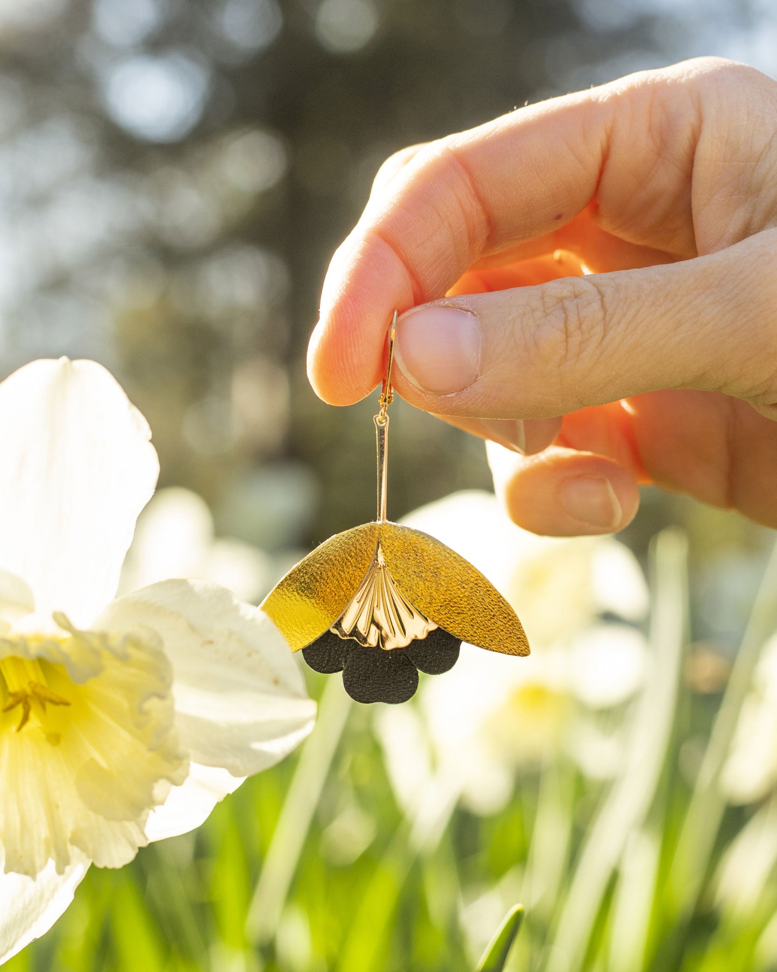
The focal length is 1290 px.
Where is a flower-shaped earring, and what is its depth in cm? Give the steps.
Position in the image: (390, 598)
Edge pixels: (396, 312), (415, 688)
Apparent size = sqrt((415 - 396)^2 + (688 - 312)^2) = 376 px
Real size: about 6.0 cm
Distance = focal length * real size / apparent size = 1290 * 6.0 / 376 = 20.6 cm
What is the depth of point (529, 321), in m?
0.219
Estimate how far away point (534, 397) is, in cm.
22.3
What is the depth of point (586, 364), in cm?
22.0
